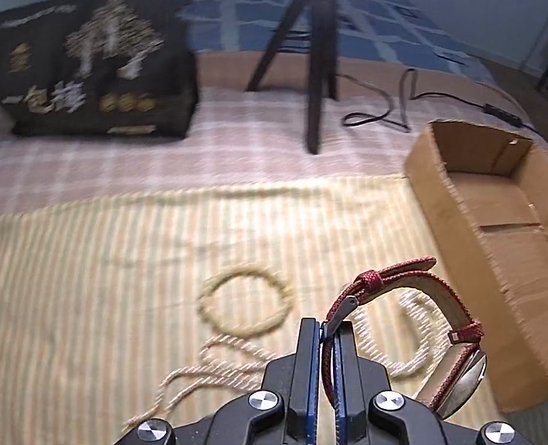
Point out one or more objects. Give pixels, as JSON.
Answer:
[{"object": "striped cloth", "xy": [4, 308]}]

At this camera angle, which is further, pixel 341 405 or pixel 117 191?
pixel 117 191

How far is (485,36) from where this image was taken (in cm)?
152.1

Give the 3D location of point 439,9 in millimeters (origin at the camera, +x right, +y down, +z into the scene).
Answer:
(784, -1091, 1424)

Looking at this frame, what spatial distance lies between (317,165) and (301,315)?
15.7 cm

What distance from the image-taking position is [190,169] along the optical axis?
318 mm

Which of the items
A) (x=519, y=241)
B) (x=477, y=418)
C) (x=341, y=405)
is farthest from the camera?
(x=519, y=241)

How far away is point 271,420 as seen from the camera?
0.244 feet

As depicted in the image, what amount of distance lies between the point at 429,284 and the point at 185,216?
0.212 metres

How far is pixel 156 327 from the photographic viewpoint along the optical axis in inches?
8.87

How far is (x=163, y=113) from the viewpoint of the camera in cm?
31.7

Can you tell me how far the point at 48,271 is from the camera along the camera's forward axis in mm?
236

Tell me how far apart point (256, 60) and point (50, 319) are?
0.403 m

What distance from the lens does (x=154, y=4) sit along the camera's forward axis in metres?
0.257

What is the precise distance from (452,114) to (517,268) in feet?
0.841

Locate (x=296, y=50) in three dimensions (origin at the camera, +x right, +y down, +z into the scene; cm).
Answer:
(3.0, -27.8, 53.2)

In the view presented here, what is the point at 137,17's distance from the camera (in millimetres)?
262
